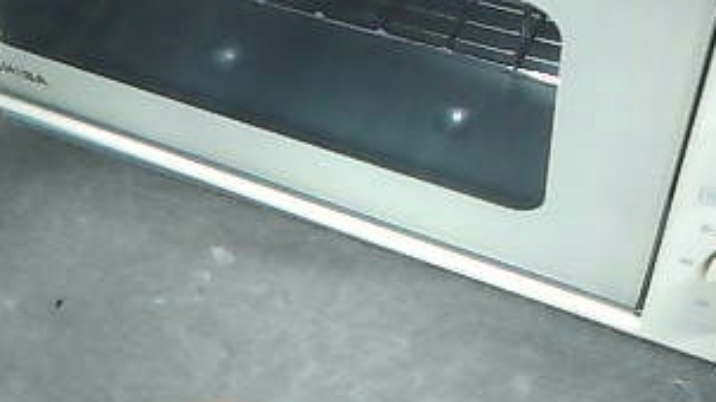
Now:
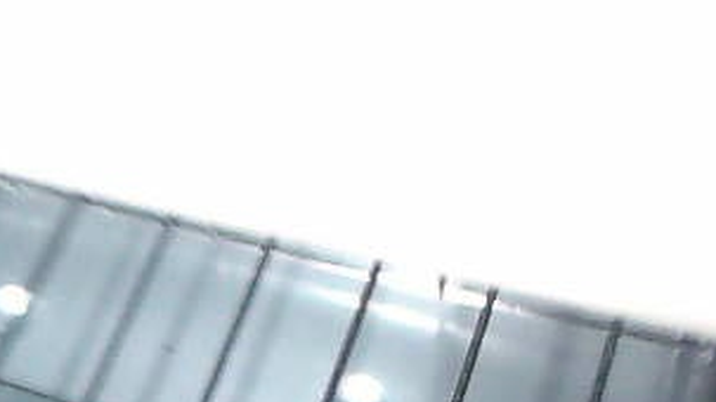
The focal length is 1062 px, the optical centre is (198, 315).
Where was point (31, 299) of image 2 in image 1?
[241, 54]
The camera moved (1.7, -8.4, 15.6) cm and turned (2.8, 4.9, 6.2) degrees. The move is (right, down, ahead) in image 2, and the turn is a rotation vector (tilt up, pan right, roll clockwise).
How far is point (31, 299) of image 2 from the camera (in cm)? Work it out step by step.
Match in image 1: (241, 54)
Lens distortion: small
Corrected for the turn = (241, 54) rotated by (-2.8, -4.9, -6.2) degrees = (125, 110)
Parallax in y = 110 - 299 = -189 px
Pixels from centre = 110 - 315 = -205 px
Depth = (focal length * move down - pixels from centre * move ahead) / parallax = (1062 * (-8.4) - (-205) * 15.6) / (-189) = (-8920.8 - (-3198)) / (-189) = -5722.8 / (-189) = 30.3 cm
